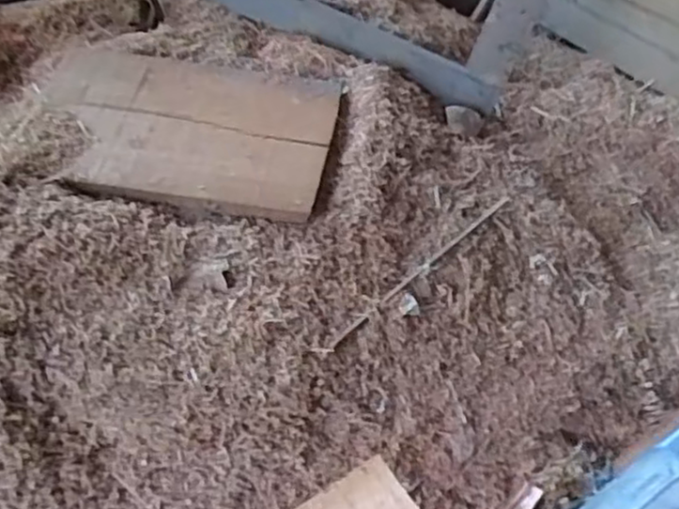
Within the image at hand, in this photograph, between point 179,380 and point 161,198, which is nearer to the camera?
point 179,380

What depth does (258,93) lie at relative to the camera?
1046 millimetres

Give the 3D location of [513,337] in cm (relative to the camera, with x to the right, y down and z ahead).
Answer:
(22.8, 10.9, 93.5)

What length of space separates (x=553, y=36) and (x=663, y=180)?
40.6 cm

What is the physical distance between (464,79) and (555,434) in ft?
1.78

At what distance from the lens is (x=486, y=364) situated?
90.8 cm

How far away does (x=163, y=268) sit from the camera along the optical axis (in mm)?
859

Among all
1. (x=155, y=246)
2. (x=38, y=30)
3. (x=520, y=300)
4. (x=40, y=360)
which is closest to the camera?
(x=40, y=360)

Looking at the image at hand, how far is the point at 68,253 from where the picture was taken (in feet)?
2.75

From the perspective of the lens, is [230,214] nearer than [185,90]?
Yes

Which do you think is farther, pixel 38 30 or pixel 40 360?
pixel 38 30

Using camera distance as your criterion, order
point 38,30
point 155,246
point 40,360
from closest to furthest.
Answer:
point 40,360 → point 155,246 → point 38,30

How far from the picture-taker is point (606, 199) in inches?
44.07

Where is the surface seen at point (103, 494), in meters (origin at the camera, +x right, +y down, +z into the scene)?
(-0.263, 0.267, 0.791)

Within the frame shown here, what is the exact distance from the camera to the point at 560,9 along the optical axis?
1.31 meters

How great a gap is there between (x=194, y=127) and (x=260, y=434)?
0.43 meters

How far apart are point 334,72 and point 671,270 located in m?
0.58

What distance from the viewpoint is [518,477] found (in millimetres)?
875

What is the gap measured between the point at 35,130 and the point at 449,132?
593 mm

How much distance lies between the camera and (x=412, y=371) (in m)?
0.88

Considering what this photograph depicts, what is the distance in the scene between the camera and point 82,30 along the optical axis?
123.8 cm

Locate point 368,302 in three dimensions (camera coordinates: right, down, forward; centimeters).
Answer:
(3.6, 6.0, 88.3)
